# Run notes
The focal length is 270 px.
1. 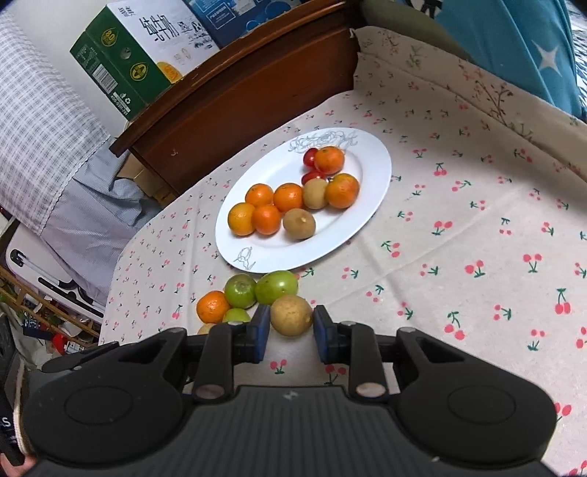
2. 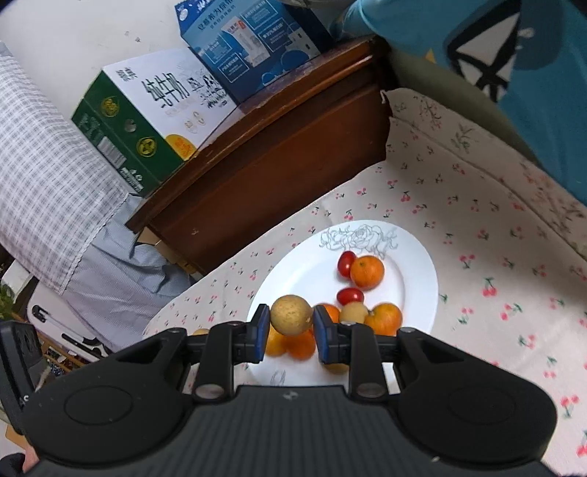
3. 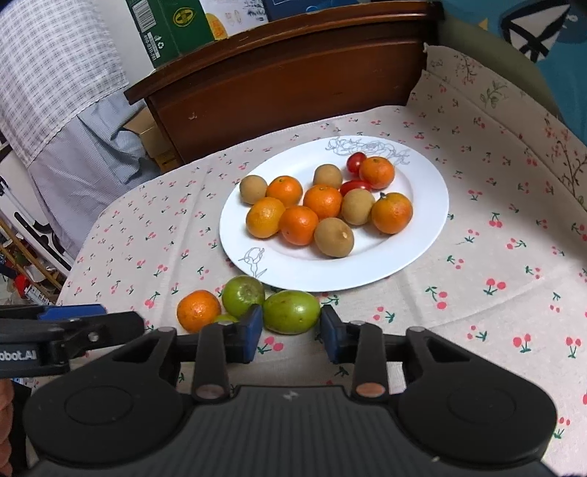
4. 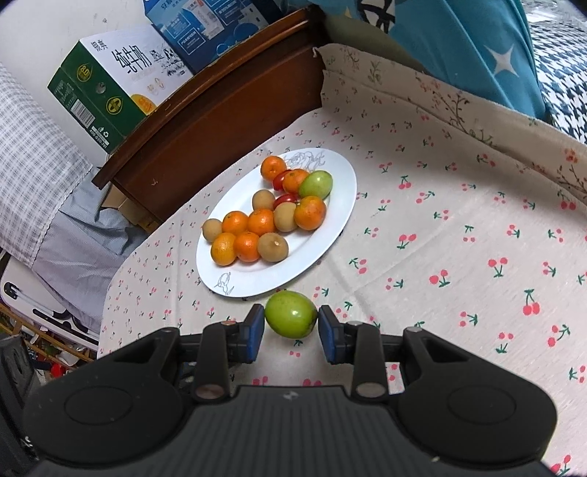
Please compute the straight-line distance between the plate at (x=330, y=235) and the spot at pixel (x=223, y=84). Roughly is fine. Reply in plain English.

Just about 305 millimeters.

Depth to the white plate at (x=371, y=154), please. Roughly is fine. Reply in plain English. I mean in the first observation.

It's about 254 millimeters away.

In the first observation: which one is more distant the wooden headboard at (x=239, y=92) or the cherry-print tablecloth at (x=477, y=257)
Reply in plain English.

It's the wooden headboard.

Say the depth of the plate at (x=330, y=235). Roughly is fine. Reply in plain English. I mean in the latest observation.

Maybe 229 millimeters.

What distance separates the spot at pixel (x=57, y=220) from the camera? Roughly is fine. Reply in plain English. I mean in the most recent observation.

Somewhere near 503 millimeters.

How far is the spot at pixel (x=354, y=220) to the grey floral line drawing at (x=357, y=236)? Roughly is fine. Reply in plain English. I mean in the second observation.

It's about 42 millimeters.

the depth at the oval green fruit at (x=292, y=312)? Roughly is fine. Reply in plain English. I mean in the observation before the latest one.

142 millimeters or so.

